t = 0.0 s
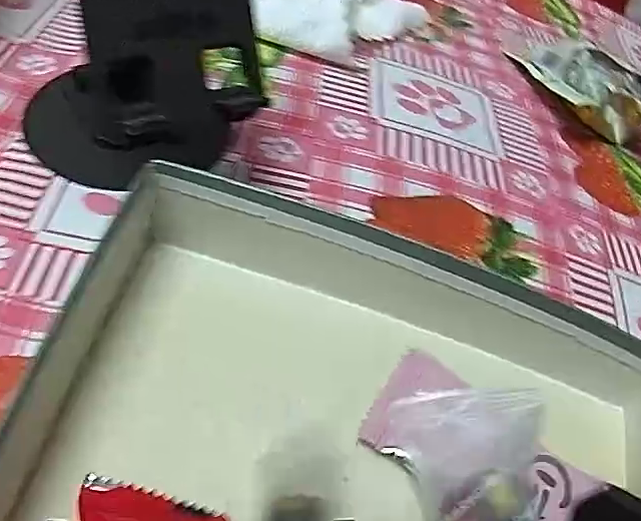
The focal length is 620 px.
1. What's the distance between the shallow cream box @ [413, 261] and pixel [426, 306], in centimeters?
2.0 cm
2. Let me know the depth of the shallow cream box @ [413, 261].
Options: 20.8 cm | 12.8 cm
20.8 cm
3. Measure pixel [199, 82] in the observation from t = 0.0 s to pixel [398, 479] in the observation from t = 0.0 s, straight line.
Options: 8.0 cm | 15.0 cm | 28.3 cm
15.0 cm
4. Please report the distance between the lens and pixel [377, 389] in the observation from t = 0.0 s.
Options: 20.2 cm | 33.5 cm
20.2 cm
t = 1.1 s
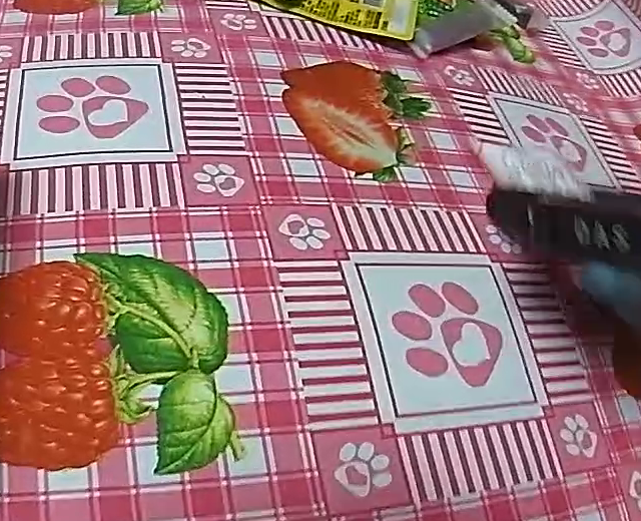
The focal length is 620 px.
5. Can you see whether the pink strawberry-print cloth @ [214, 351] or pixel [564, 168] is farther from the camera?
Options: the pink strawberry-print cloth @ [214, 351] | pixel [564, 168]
pixel [564, 168]
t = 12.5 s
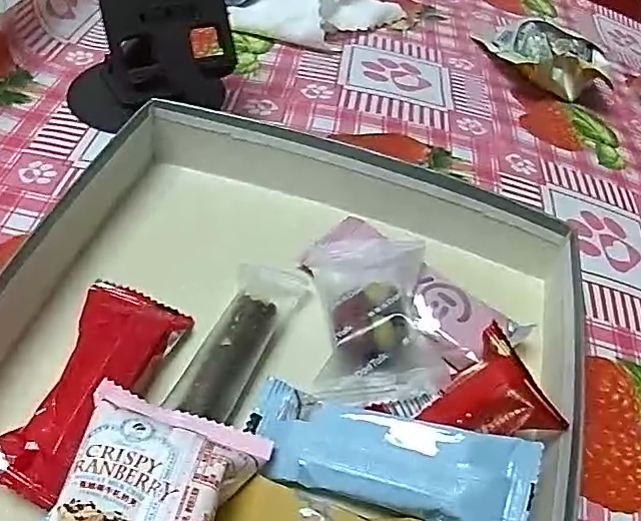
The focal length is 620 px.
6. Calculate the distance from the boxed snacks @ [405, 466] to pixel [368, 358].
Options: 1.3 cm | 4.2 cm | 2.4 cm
4.2 cm
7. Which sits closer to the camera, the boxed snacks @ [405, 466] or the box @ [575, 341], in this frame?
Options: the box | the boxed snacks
the boxed snacks
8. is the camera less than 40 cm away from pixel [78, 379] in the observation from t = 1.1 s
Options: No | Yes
Yes
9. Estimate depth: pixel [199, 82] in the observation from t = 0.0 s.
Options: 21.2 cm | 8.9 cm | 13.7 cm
21.2 cm
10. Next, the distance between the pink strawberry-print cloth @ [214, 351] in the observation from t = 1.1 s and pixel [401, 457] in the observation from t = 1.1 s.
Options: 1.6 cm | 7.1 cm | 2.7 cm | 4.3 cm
7.1 cm
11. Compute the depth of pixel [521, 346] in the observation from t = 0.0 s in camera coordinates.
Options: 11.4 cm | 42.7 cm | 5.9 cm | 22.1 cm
22.1 cm
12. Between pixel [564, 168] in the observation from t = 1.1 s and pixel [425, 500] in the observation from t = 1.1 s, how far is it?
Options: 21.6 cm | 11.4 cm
21.6 cm
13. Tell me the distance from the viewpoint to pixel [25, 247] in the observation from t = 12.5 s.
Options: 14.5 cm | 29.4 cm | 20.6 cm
20.6 cm
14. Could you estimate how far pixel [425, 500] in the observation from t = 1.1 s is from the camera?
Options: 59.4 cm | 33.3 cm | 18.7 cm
18.7 cm
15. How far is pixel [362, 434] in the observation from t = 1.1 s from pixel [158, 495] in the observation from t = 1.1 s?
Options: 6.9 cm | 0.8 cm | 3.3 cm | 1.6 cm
6.9 cm
